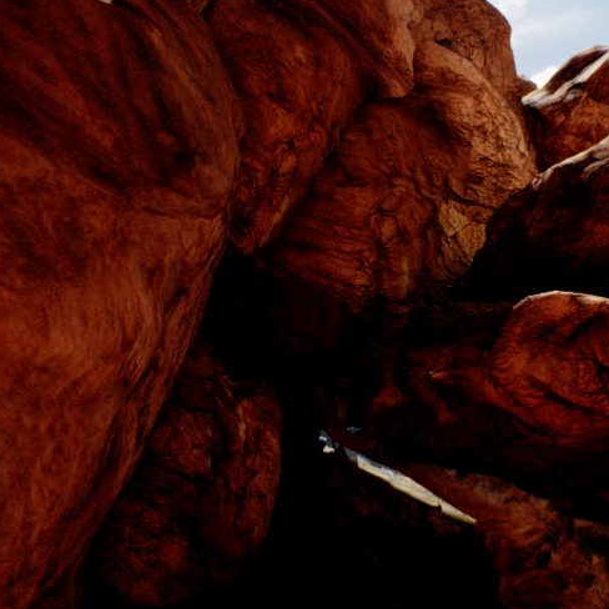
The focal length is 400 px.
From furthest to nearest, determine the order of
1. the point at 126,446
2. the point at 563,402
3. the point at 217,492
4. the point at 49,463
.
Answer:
the point at 217,492, the point at 563,402, the point at 126,446, the point at 49,463

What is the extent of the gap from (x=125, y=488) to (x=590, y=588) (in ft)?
47.5

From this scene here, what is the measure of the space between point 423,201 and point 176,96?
1171 centimetres

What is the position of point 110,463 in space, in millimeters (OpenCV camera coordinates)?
(-4273, 3467, 8580)

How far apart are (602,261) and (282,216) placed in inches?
427

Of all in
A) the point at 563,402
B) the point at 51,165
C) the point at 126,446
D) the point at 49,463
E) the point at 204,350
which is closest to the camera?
the point at 49,463

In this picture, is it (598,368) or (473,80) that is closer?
(598,368)

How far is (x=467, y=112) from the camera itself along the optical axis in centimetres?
1852

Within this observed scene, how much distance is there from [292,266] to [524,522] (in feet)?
39.9

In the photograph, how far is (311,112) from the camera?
15.6 m

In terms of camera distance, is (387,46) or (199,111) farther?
(387,46)

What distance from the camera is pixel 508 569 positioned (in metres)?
13.5

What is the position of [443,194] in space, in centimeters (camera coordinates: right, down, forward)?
(625, -507, 1855)

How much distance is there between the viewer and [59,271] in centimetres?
681

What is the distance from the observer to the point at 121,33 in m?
8.43

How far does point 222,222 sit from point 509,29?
91.9 feet

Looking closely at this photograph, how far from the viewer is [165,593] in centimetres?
1116

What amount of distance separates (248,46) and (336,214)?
7211mm

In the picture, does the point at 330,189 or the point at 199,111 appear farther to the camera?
the point at 330,189

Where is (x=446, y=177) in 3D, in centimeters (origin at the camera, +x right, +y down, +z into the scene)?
(638, -582, 1856)

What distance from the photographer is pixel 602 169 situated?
12078mm

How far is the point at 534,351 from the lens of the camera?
408 inches

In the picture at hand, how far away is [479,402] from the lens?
11.8 m
